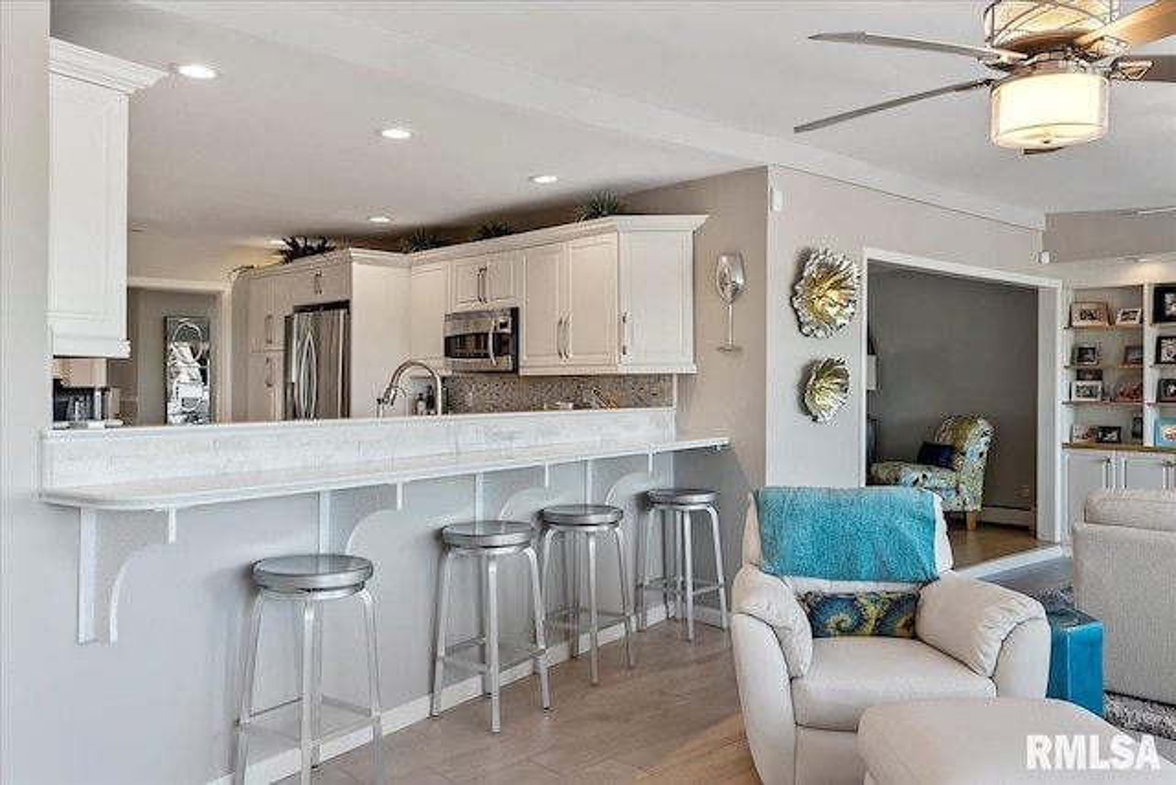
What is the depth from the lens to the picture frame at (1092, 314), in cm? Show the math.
Opposite edges: (1069, 314), (1109, 314)
True size parallel to the image plane ≈ 32.3 cm
Size in the image = 1109 - 1069 = 40 px
Focal length ≈ 910 px
Depth = focal length * true size / size in the image = 910 * 32.3 / 40 = 734.8 cm
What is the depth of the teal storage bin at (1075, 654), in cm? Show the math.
Opposite edges: (1074, 608), (1076, 704)
True size parallel to the image plane ≈ 34.4 cm
Size in the image = sqrt((1076 - 1074)^2 + (704 - 608)^2) = 96 px
Depth = focal length * true size / size in the image = 910 * 34.4 / 96 = 326.1 cm
